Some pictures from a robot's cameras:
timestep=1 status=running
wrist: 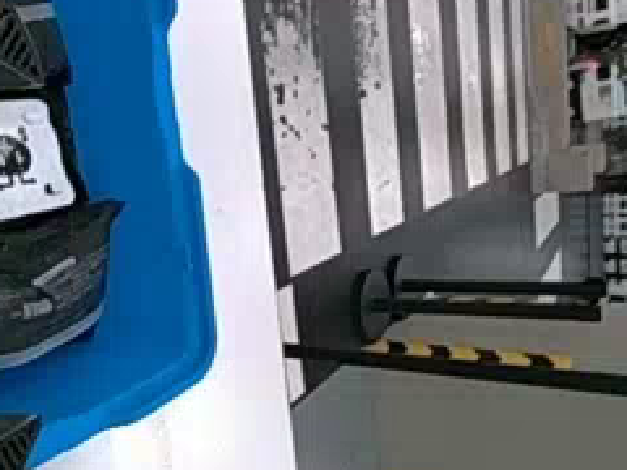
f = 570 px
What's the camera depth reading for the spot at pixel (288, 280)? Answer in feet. It's 6.6 feet away.
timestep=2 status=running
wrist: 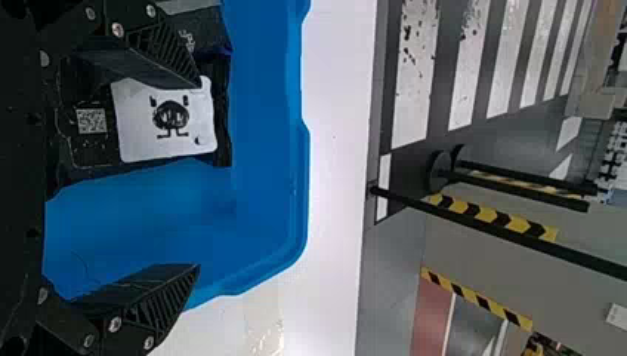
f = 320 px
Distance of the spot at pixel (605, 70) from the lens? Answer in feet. About 18.6 feet from the camera.
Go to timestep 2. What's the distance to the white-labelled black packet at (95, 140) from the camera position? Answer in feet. About 0.6 feet.
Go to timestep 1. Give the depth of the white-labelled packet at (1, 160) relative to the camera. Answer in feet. Close to 0.8 feet.
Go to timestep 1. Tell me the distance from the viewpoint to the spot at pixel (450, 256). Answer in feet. Roughly 12.1 feet.
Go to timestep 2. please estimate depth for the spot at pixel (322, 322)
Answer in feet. Close to 1.5 feet.
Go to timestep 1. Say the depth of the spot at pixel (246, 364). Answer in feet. About 1.6 feet from the camera.
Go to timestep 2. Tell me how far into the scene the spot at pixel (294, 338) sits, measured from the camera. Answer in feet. Looks like 1.4 feet.
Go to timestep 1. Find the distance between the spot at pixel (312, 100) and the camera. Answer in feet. It's about 7.1 feet away.
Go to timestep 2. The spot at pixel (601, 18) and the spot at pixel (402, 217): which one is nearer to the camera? I'd say the spot at pixel (402, 217).
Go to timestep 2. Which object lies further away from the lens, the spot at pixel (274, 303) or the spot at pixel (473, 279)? My answer is the spot at pixel (473, 279).
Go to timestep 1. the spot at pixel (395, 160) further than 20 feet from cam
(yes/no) No.
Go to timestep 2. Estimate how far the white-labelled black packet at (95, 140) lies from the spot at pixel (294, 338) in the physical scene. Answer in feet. Looks like 1.2 feet.
